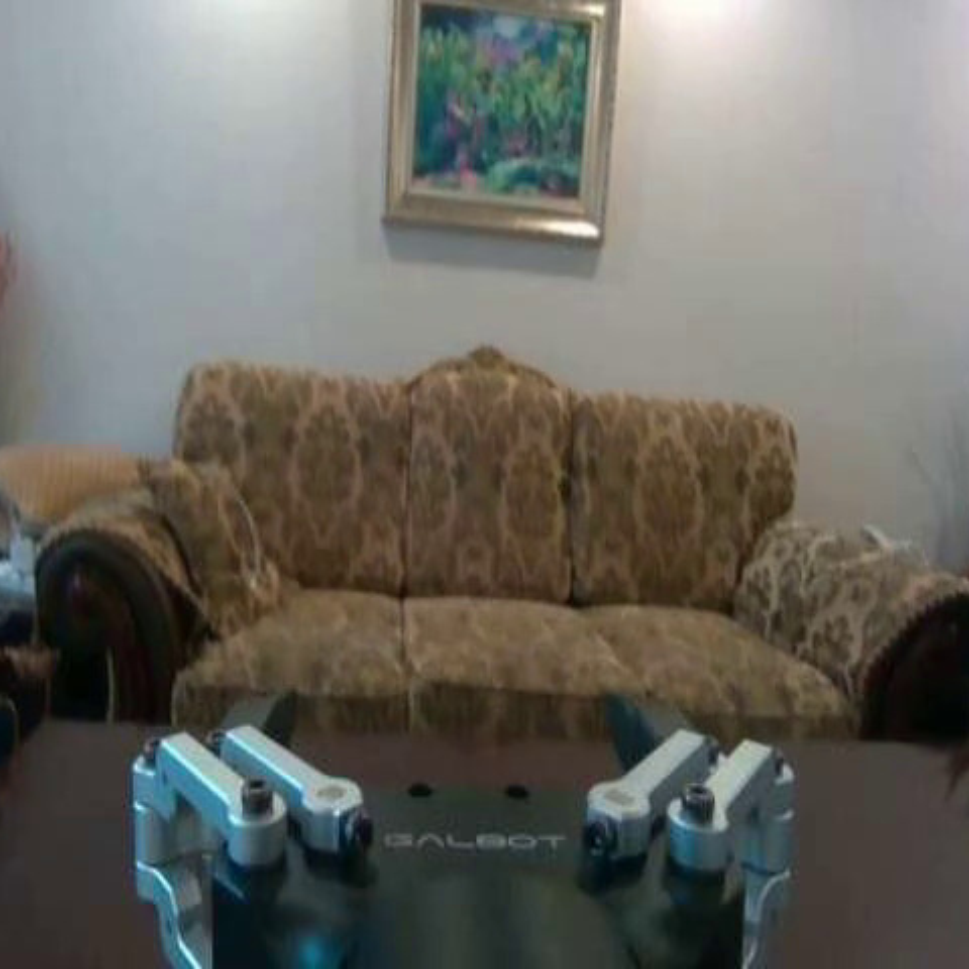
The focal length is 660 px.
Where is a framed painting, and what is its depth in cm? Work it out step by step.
Location: (499, 116)
Edges: (388, 110), (610, 123)
Size in pixels = sqrt((610 - 388)^2 + (123 - 110)^2) = 222 px
Real size: about 76.8 cm
Depth = focal length * real size / size in pixels = 660 * 76.8 / 222 = 228.3 cm
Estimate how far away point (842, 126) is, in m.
2.33
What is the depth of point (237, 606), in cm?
163.0
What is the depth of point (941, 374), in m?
2.43
